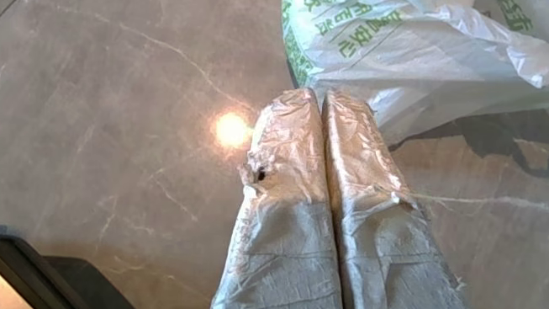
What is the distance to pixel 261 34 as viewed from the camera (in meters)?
0.681

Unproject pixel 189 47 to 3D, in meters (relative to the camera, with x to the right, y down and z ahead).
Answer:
(-0.107, -0.134, 0.677)

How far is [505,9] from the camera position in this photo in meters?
0.565

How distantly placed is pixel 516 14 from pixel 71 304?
0.503 m

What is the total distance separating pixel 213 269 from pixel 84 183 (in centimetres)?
18.6

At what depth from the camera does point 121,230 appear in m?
0.650

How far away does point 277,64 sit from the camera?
26.66 inches

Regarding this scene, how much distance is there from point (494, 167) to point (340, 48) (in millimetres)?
276

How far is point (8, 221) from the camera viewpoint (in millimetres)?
648

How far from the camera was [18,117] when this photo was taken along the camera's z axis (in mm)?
662

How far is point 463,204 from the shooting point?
663 mm

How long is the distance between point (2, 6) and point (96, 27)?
0.124 meters

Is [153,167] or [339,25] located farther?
[153,167]

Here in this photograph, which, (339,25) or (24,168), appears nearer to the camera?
(339,25)

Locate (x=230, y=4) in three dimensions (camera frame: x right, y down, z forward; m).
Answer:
(-0.056, -0.190, 0.685)

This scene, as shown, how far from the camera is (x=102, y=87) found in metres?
0.669

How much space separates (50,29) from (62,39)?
2.1 cm

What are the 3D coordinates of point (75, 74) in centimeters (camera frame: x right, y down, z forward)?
(-24.8, -9.9, 67.0)

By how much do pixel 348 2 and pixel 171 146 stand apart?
0.923 ft

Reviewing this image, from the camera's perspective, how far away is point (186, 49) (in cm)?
67.7
